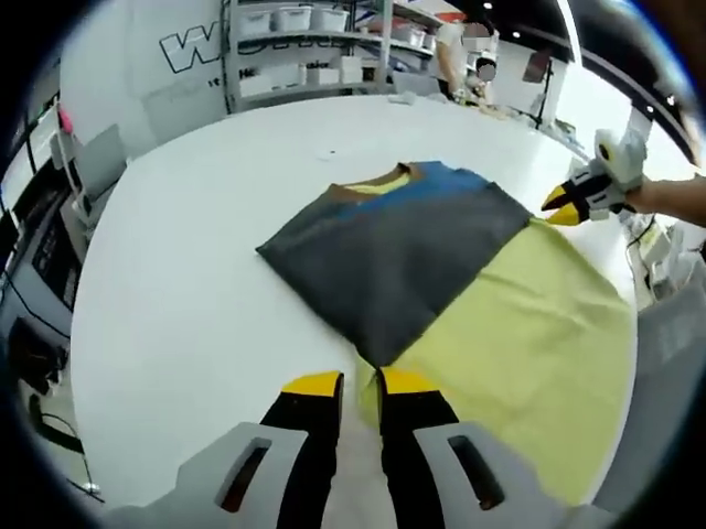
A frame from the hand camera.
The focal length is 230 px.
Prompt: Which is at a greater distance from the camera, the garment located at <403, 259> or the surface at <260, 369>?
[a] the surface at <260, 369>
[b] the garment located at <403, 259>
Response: [b] the garment located at <403, 259>

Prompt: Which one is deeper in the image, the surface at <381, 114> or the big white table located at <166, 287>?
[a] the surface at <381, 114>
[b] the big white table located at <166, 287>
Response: [a] the surface at <381, 114>

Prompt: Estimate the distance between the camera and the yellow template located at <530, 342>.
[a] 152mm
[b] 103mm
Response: [a] 152mm

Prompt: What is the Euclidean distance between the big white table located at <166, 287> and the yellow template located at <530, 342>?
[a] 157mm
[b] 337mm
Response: [b] 337mm

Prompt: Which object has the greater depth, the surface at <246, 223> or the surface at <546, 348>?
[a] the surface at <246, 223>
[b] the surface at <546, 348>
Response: [a] the surface at <246, 223>

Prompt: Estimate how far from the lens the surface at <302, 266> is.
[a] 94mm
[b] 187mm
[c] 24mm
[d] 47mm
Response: [b] 187mm

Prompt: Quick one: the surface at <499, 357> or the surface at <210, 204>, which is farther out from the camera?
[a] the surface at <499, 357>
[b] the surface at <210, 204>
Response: [b] the surface at <210, 204>

